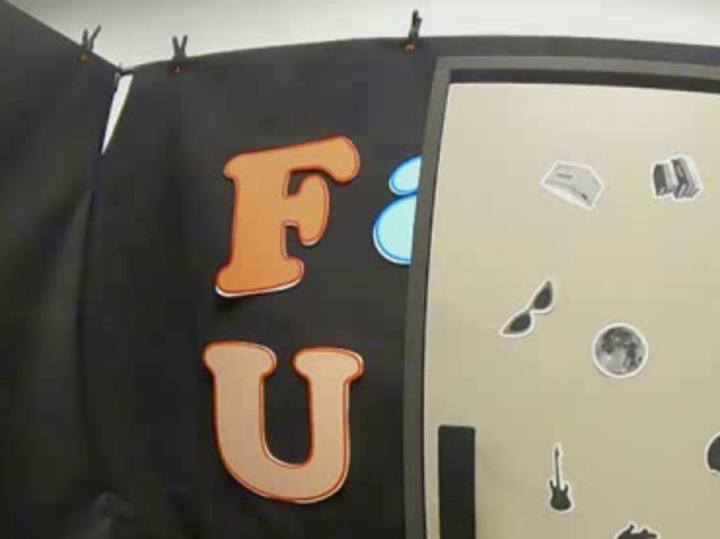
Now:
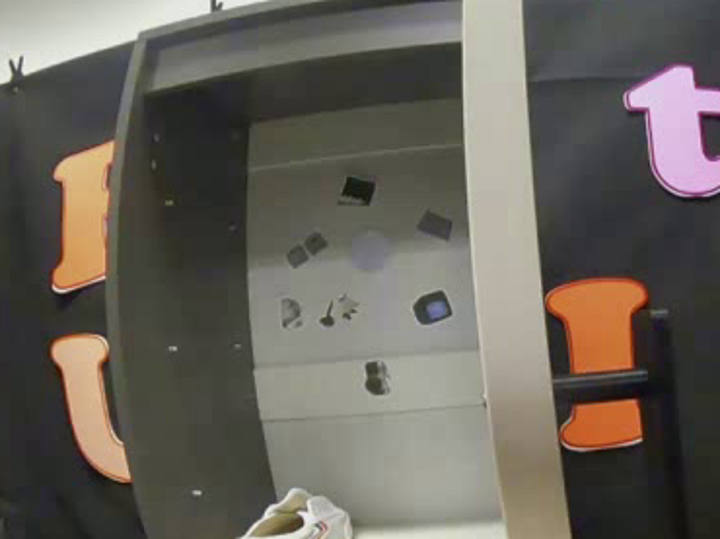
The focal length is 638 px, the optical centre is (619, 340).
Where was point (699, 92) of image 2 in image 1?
out of view
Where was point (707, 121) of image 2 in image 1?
out of view
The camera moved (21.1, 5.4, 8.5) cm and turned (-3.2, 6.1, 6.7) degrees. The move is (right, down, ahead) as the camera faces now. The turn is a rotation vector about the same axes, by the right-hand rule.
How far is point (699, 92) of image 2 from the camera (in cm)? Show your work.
Match in image 1: out of view, so can't triangulate
Depth ≈ 105.9 cm
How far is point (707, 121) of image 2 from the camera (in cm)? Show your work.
Match in image 1: out of view, so can't triangulate
Depth ≈ 105.7 cm
